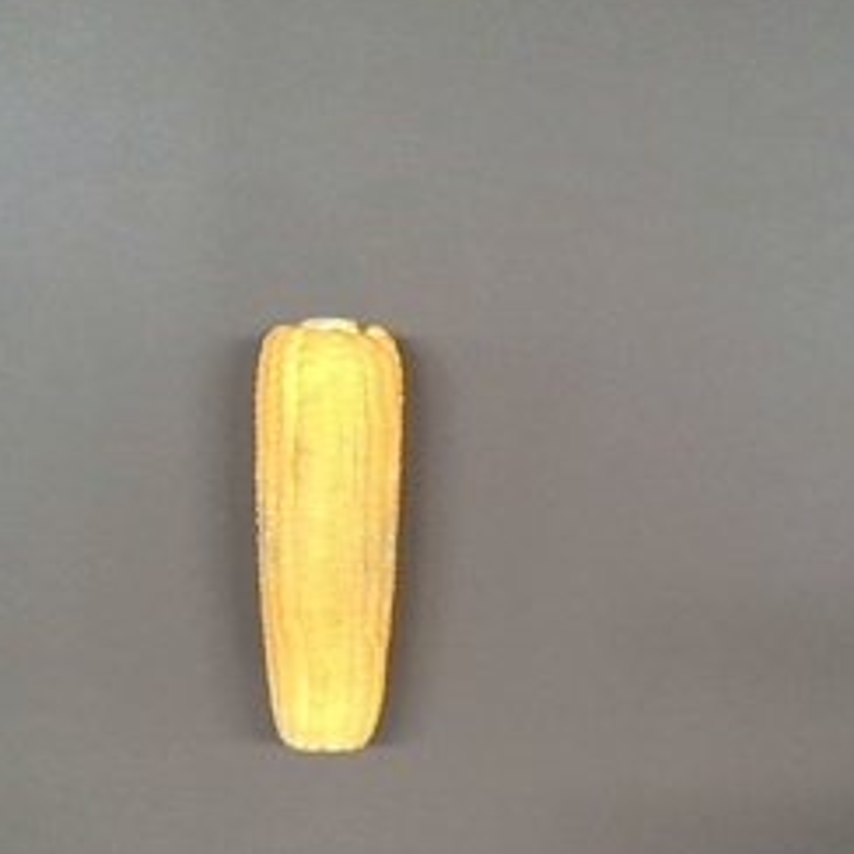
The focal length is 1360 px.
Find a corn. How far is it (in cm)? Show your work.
Location: (330, 376)
Endpoints: (329, 320), (329, 750)
Span in the image = 750 − 320 = 430 px
Physical span ≈ 15.5 cm
Distance = focal length × physical span ÷ span in the image = 1360 × 15.5 ÷ 430 = 49.0 cm
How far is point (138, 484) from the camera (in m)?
0.510
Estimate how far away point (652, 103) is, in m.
0.485
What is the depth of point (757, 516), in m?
0.519
